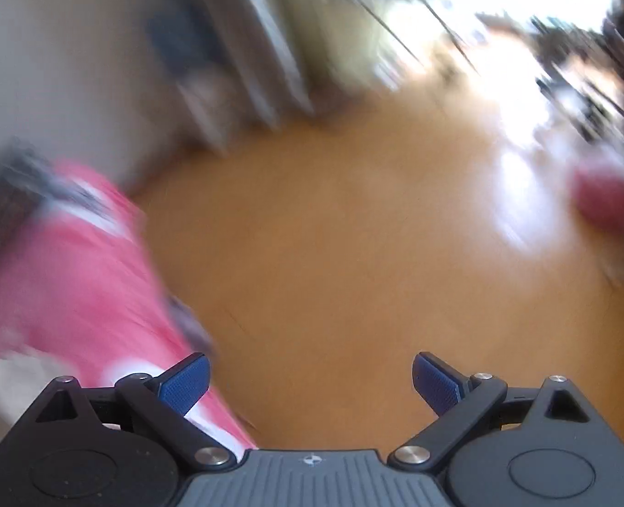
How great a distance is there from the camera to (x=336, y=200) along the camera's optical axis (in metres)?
0.770

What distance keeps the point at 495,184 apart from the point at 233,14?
75.3 centimetres

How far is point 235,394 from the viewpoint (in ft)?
1.921

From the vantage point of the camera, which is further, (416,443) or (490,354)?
(490,354)

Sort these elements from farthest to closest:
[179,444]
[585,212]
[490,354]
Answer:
[585,212] > [490,354] > [179,444]

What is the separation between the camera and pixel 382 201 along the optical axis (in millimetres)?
753

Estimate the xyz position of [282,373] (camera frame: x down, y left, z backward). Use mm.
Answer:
(215, 54, -592)

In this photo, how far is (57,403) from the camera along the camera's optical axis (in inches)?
2.57

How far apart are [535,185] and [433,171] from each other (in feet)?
0.856

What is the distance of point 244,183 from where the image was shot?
33.91 inches

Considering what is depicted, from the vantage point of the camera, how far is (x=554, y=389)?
0.070 metres

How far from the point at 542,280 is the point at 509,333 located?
0.140 m

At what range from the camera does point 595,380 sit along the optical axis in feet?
1.483

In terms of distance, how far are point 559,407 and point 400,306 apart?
56.5 cm

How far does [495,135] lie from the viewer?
2.587ft

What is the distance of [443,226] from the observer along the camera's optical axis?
0.691 meters

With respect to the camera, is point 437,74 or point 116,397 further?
point 437,74

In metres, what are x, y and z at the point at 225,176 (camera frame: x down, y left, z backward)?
(-0.210, 0.233, -0.895)

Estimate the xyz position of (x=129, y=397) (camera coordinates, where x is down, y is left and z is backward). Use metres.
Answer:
(0.035, 0.045, -0.071)

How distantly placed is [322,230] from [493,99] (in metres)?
0.677

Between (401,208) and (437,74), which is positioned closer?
(401,208)

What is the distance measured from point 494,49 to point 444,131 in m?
0.582

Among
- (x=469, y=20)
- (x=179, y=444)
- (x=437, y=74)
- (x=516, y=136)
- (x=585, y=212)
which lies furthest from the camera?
(x=469, y=20)
